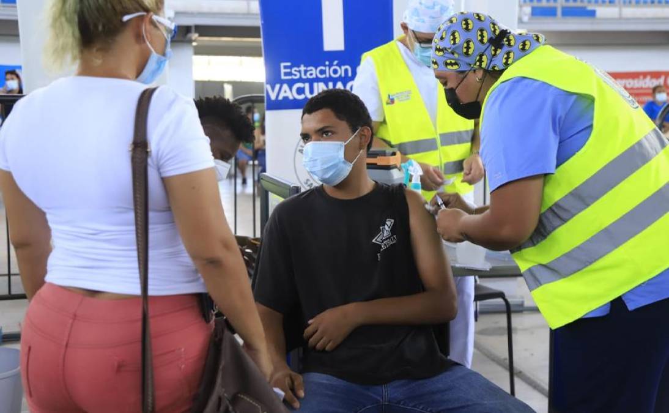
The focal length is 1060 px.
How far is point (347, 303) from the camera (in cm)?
264.3
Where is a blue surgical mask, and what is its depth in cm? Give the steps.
Pixel: (328, 161)
Edge pixels: (303, 161), (356, 160)
Size in the image = sqrt((356 - 303)^2 + (161 - 160)^2) = 53 px
Actual size: about 14.2 cm
Distance = focal length * actual size / size in the image = 1060 * 14.2 / 53 = 284.0 cm
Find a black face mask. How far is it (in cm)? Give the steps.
Pixel: (464, 107)
Edge pixels: (453, 87), (477, 118)
Size in the image = sqrt((477 - 453)^2 + (118 - 87)^2) = 39 px
Actual size: about 9.0 cm
Distance = focal length * actual size / size in the image = 1060 * 9.0 / 39 = 244.6 cm
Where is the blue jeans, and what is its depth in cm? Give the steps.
Pixel: (410, 395)
Edge pixels: (306, 395), (532, 411)
Size in the image = sqrt((532 - 306)^2 + (411 - 395)^2) = 227 px
Actual size: about 54.0 cm
Distance = focal length * actual size / size in the image = 1060 * 54.0 / 227 = 252.2 cm
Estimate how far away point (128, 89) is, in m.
1.944
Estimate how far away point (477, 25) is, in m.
2.309
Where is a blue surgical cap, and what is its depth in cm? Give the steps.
Pixel: (479, 43)
Edge pixels: (433, 44), (545, 42)
Size in the image = sqrt((545 - 433)^2 + (44 - 42)^2) = 112 px
Actual size: about 24.2 cm
Distance = focal length * actual size / size in the image = 1060 * 24.2 / 112 = 229.0 cm
